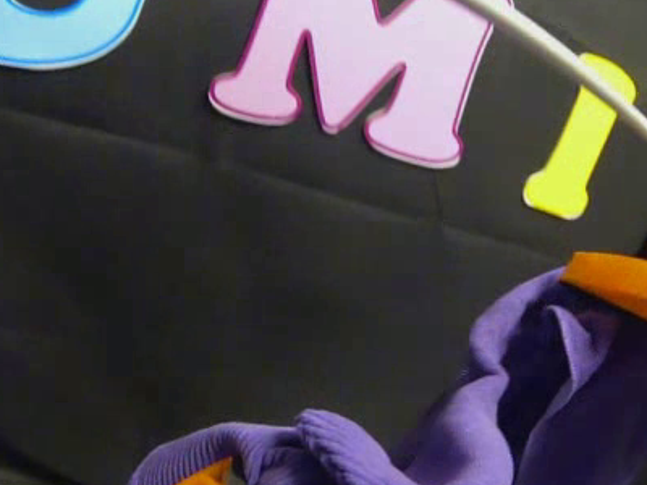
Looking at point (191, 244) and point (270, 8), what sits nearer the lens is point (270, 8).
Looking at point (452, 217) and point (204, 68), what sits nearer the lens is point (204, 68).
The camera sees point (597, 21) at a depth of 61.9 cm.
